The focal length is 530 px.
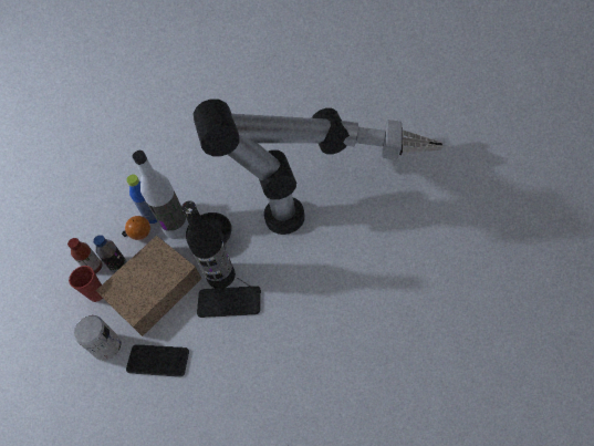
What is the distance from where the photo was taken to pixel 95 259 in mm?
1381

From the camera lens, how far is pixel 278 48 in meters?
1.863

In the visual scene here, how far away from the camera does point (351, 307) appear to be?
1.266 metres

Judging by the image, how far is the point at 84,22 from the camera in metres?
2.113

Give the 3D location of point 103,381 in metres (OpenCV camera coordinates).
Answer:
(-0.462, 0.377, 1.223)

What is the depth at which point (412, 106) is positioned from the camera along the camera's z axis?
162.2 centimetres

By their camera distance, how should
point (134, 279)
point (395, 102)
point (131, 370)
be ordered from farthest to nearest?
1. point (395, 102)
2. point (134, 279)
3. point (131, 370)

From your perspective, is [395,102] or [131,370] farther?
[395,102]

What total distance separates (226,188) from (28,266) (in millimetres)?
601

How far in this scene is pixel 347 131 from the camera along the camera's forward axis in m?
1.368

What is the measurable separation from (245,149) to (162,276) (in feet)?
1.309

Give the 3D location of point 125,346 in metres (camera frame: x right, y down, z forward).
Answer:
(-0.422, 0.305, 1.269)

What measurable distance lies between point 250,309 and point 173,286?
0.200 meters

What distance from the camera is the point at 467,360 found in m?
1.163

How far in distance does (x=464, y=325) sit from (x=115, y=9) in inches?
71.81

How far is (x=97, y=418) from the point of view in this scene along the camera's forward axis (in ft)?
3.846

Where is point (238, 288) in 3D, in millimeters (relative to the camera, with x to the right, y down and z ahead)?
(-148, 165, 1319)

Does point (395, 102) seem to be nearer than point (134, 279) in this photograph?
No

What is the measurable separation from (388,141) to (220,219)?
0.488 meters

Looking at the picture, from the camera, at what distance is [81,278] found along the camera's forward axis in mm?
1328

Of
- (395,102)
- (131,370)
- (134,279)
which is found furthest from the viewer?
(395,102)

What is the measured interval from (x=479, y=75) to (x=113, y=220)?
3.888 ft
